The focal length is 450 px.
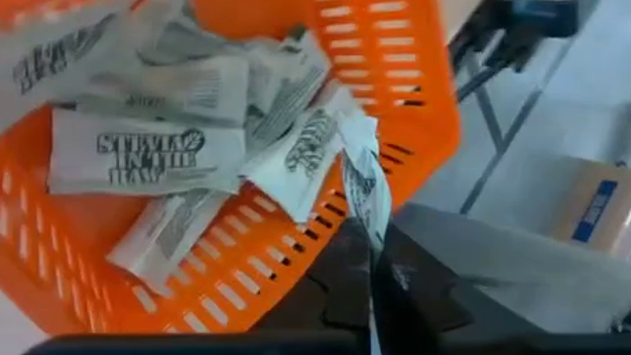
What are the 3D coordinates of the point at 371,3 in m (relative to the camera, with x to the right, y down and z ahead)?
(0.021, -0.067, 0.169)

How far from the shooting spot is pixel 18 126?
13.3cm

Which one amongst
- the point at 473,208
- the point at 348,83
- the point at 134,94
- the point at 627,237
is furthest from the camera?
the point at 627,237

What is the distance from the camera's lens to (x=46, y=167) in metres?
0.141

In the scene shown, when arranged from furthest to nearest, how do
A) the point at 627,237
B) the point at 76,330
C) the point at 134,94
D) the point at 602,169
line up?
the point at 602,169
the point at 627,237
the point at 134,94
the point at 76,330

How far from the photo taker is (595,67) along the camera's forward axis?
2.533 m

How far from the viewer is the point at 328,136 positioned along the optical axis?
183mm

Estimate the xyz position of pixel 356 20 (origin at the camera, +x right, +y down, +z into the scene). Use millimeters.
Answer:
(16, -63, 178)

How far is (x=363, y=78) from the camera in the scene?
0.638 feet

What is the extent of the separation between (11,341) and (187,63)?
109 mm

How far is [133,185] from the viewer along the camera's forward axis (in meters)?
0.148

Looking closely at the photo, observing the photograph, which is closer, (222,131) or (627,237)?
(222,131)

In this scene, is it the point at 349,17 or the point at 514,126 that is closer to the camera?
the point at 349,17

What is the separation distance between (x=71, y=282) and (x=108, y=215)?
34 millimetres

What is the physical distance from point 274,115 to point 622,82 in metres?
3.461

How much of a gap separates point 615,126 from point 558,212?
3.053ft

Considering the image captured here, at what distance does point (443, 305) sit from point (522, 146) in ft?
7.685

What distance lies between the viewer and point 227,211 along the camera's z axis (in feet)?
0.584

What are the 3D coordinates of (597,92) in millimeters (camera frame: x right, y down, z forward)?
(1713, -518, 2643)

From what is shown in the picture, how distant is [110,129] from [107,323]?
0.192 ft

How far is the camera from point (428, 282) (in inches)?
2.91

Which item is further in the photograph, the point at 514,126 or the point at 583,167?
the point at 583,167

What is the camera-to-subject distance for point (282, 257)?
16.2 cm
